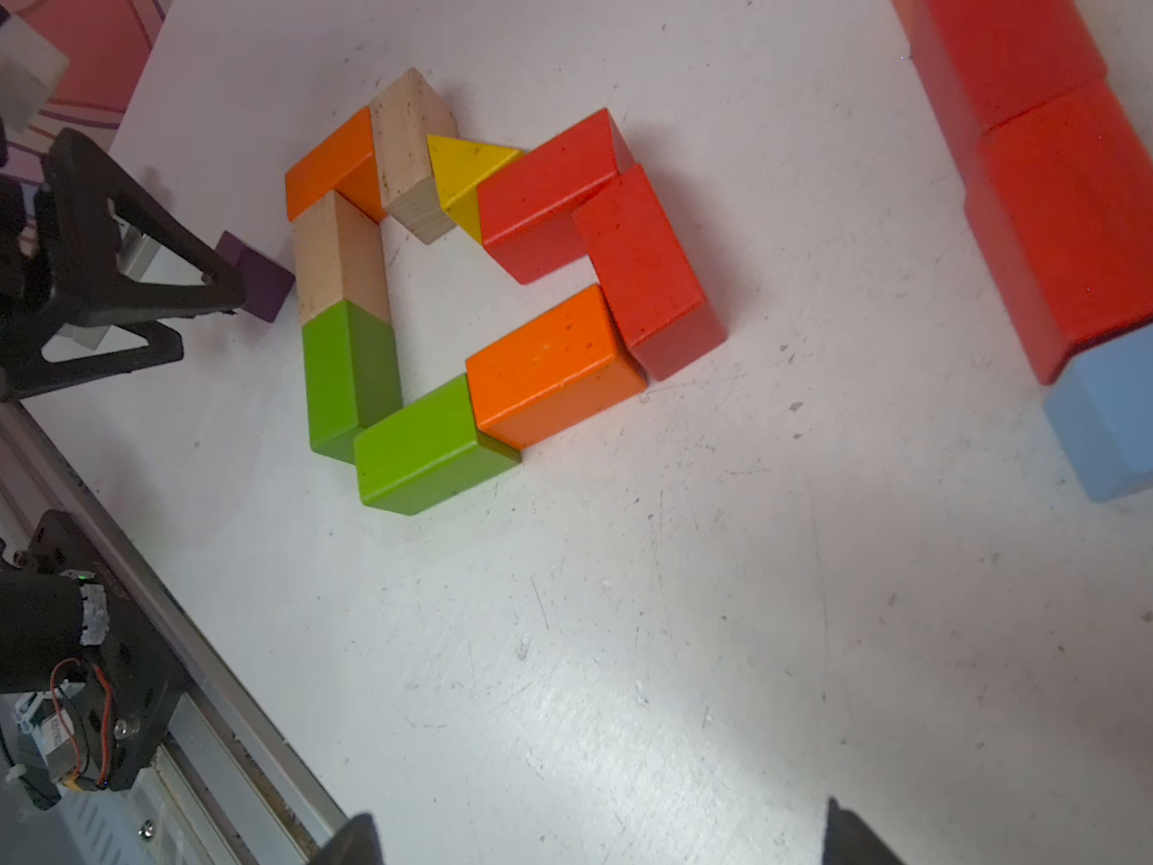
Determine the length of the orange wooden brick at (x=557, y=370).
61 mm
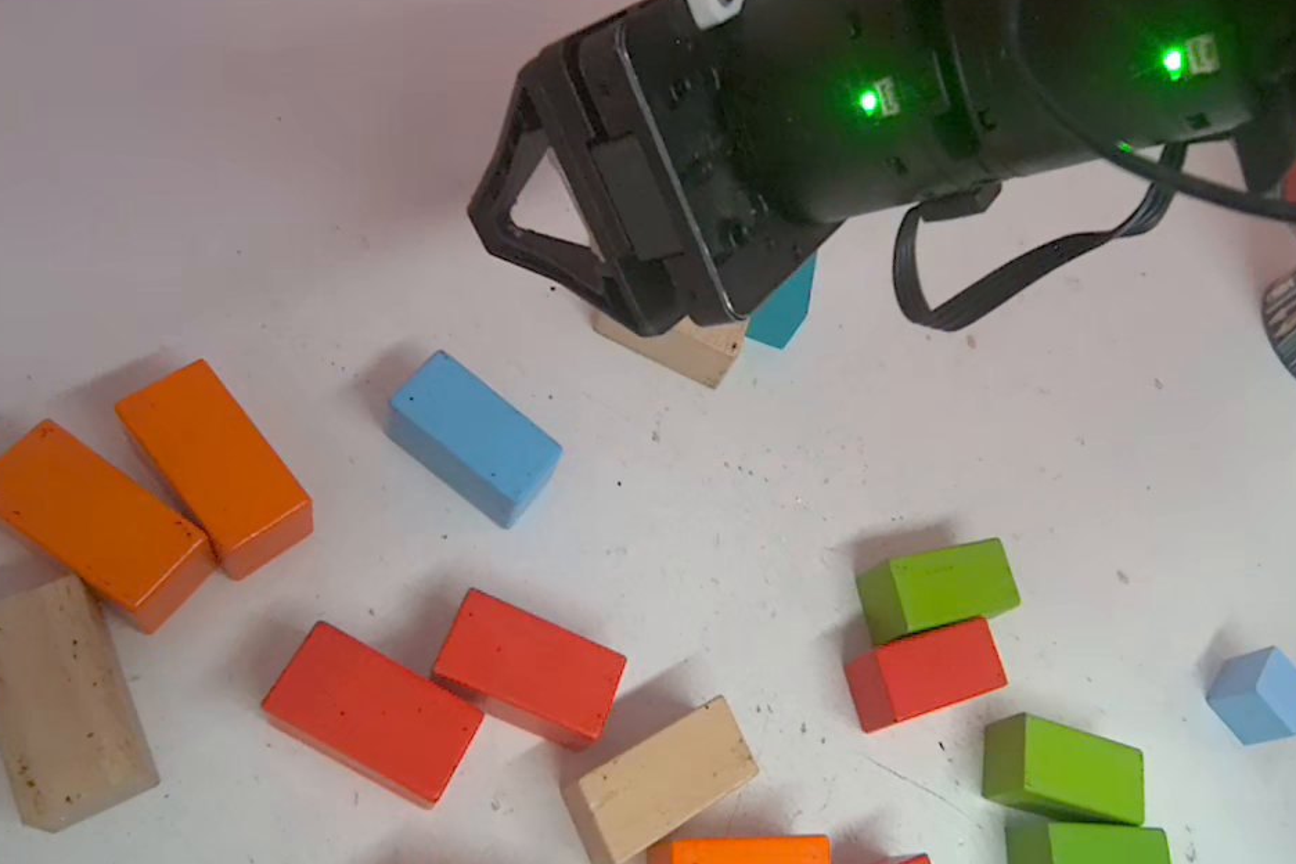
Determine the length of the light blue wooden brick at (x=457, y=423).
60 mm
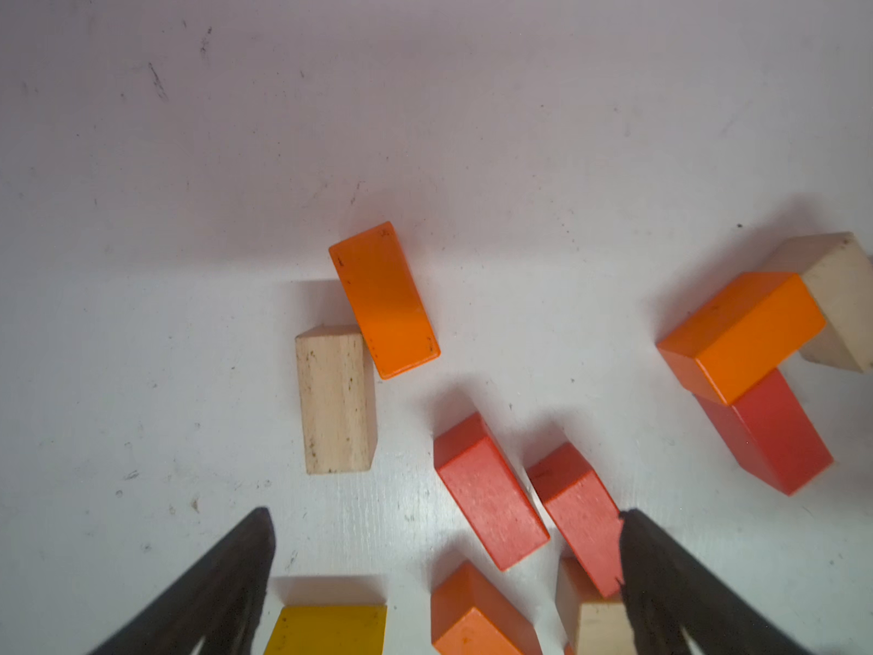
Determine the length of the block at (x=368, y=257).
59 mm
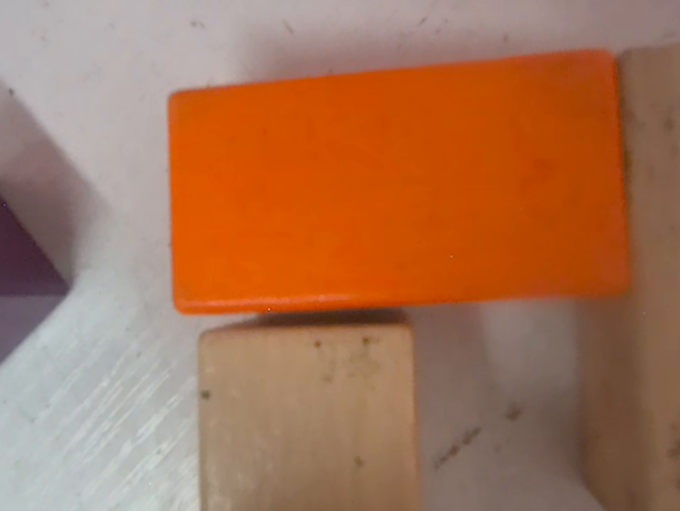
Determine the length of the small orange block at (x=424, y=183).
60 mm
